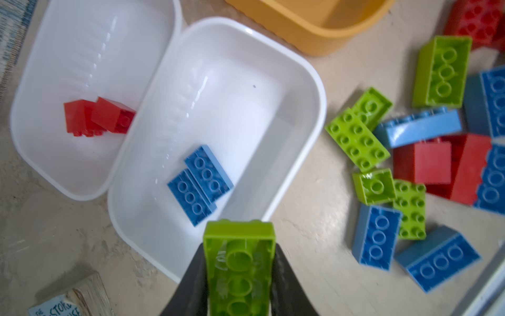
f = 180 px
If a grasp were aimed at the exact centre of this view, on which side of the gripper would the blue lego at pixel column 440, row 256 be, right or left? Right.
If a laser pointer held at the small lime green lego at pixel column 239, row 244 put its dot on the blue lego at pixel column 440, row 256, in which direction across the image was it shining, left or right? Right.
Suppose a depth sensor read the blue brick at pixel column 377, row 228 as exactly as far away as the small lime green lego at pixel column 239, row 244, and the reading for the small lime green lego at pixel column 239, row 244 was accurate. Was the reading for the blue brick at pixel column 377, row 228 too low or too high? Too low.
To drag the blue brick at pixel column 377, row 228 toward the middle of the image, which side of it do you hold, right or left? Left.
